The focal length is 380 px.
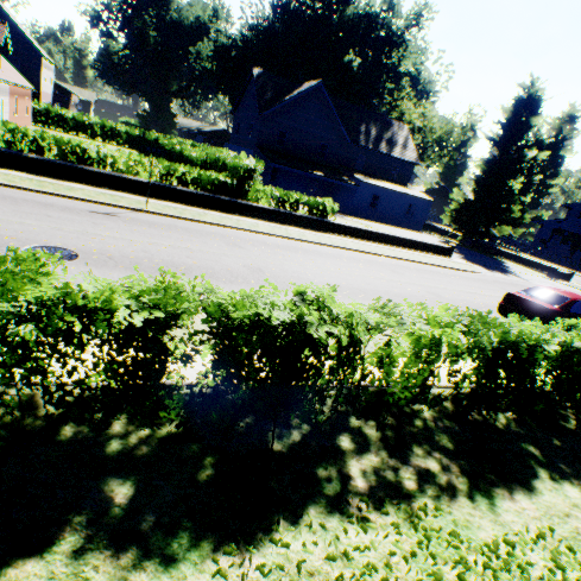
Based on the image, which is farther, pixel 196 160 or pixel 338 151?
pixel 338 151

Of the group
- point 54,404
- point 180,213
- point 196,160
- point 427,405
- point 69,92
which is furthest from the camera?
point 69,92

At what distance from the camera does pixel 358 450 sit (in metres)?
5.17

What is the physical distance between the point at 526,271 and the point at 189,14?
65943mm

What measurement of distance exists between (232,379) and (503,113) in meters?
45.0

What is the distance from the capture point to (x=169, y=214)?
1590 cm

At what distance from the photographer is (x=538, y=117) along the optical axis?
38576 millimetres

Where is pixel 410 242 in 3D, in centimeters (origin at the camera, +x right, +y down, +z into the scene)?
(788, -306, 2612)

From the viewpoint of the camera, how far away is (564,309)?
43.3ft

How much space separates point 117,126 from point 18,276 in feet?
157

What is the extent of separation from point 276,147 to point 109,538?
40.9 meters

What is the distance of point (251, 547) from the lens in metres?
3.32

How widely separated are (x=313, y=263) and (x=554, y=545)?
1155cm

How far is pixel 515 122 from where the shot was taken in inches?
1534

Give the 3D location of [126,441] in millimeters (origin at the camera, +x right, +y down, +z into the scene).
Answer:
(-1883, 1733, 4133)

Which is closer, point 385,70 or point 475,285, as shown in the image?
point 475,285

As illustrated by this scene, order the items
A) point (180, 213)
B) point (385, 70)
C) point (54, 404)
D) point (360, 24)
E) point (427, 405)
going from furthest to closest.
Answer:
point (385, 70) → point (360, 24) → point (180, 213) → point (427, 405) → point (54, 404)

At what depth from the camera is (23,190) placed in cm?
1347

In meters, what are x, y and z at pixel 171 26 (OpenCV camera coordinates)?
(-19.66, -42.82, 63.98)

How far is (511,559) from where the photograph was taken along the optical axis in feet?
13.7

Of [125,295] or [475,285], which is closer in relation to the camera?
[125,295]

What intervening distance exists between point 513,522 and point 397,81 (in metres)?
59.2

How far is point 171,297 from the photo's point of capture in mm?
3856
